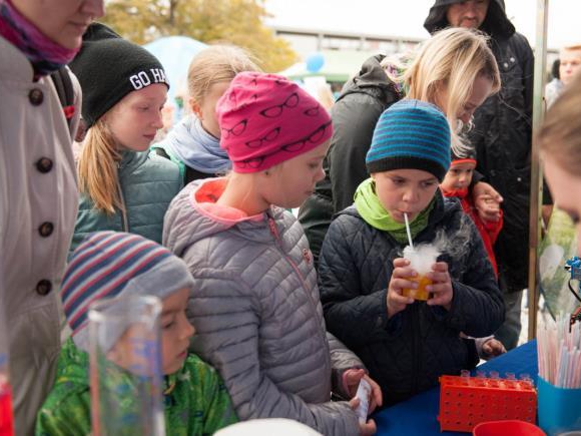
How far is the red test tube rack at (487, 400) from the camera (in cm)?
144.1
